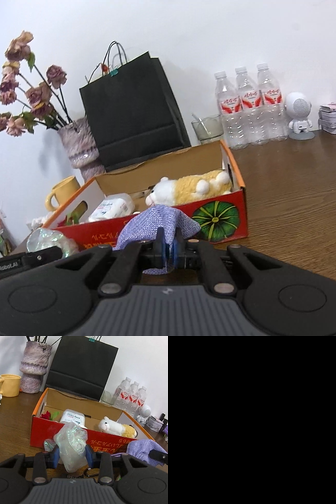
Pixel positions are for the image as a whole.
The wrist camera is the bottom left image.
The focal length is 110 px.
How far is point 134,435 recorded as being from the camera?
31.2 cm

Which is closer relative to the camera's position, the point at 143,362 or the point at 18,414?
the point at 18,414

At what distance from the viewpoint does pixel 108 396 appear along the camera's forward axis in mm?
610

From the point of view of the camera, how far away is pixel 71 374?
0.459 m

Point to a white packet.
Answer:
(73, 417)

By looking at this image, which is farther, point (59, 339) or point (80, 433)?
point (59, 339)

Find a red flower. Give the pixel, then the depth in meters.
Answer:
[46,415], 0.231 meters

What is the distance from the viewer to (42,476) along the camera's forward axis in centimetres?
6.1

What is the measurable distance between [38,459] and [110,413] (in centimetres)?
41.8

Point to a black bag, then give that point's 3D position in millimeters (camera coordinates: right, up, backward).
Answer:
(81,368), at (-8, 224, -451)

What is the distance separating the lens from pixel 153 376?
1.982 feet

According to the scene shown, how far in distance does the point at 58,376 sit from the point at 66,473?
398 millimetres

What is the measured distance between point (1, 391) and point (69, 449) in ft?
1.301

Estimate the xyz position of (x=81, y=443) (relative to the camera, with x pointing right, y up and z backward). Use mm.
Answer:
(-2, -29, -136)

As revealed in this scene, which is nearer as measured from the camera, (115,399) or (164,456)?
(164,456)

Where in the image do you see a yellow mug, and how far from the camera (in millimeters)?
(8, 386), 346 millimeters

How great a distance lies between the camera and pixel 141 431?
1.154 ft

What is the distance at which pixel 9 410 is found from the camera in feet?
0.957

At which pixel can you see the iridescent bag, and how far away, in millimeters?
[71,446], 131 millimeters

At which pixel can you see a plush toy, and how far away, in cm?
(117, 427), 32.3 cm

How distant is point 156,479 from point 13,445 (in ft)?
0.768

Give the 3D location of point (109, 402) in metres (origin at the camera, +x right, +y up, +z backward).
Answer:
(0.136, 0.095, -0.593)

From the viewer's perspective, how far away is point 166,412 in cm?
74.1
